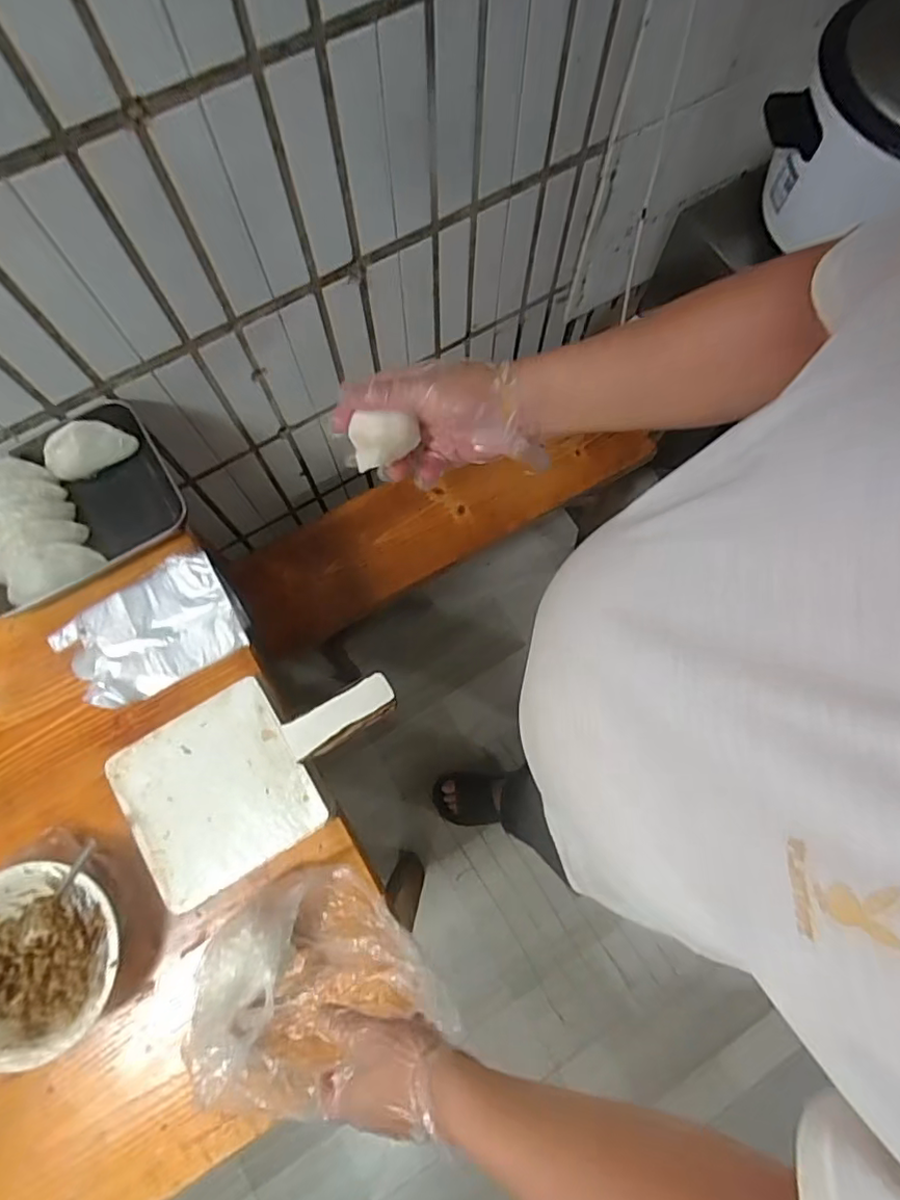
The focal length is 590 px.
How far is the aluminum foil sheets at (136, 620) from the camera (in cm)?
69.1
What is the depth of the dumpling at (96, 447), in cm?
72.6
